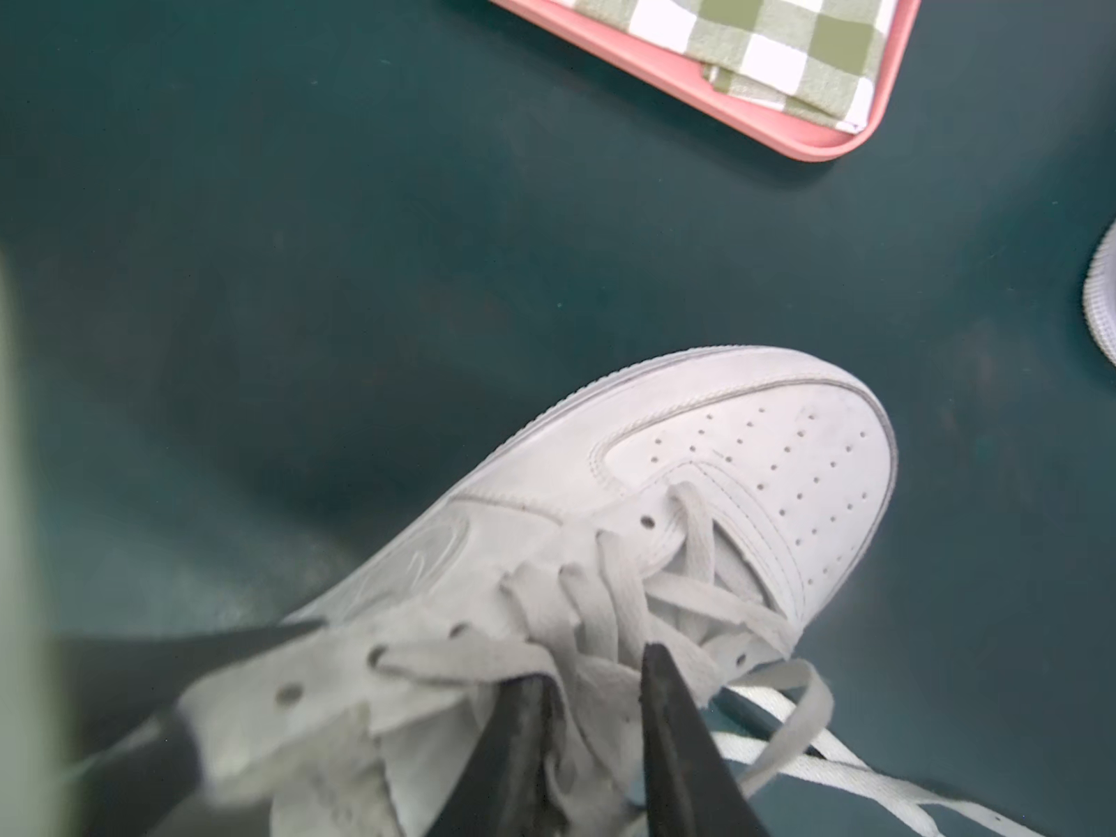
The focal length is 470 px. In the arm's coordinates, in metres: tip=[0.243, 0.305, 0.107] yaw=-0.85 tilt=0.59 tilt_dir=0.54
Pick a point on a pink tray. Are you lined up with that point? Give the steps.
Pink tray: pixel (813, 144)
Going straight down, the gripper lands at: (582, 679)
Error right in the picture: about 0.111 m
Error up in the picture: about 0.174 m
Picture right, in the arm's axes = (cos(yaw), sin(yaw)) = (cos(-0.85), sin(-0.85)) = (0.660, -0.751)
Picture up, in the arm's axes = (-sin(yaw), cos(yaw)) = (0.751, 0.660)
Move = error right * picture right + error up * picture up = 0.111 * (0.660, -0.751) + 0.174 * (0.751, 0.660) = (0.204, 0.031) m
New position = tip + move = (0.243, 0.305) + (0.204, 0.031) = (0.447, 0.336) m
Length of the move = sqrt(0.204^2 + 0.031^2) = 0.206 m
Lined up (within 0.02 m)? 0.206 >= 0.02, so no
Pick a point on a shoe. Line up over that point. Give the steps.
Shoe: pixel (674, 515)
Going straight down, the gripper lands at: (582, 679)
Error right in the picture: about 0.026 m
Error up in the picture: about 0.029 m
Picture right, in the arm's axes = (cos(yaw), sin(yaw)) = (cos(-0.85), sin(-0.85)) = (0.660, -0.751)
Picture up, in the arm's axes = (-sin(yaw), cos(yaw)) = (0.751, 0.660)
Move = error right * picture right + error up * picture up = 0.026 * (0.660, -0.751) + 0.029 * (0.751, 0.660) = (0.039, 0.000) m
New position = tip + move = (0.243, 0.305) + (0.039, 0.000) = (0.282, 0.305) m
Length of the move = sqrt(0.039^2 + 0.000^2) = 0.039 m
Already lined up (within 0.02 m)? 0.039 >= 0.02, so no
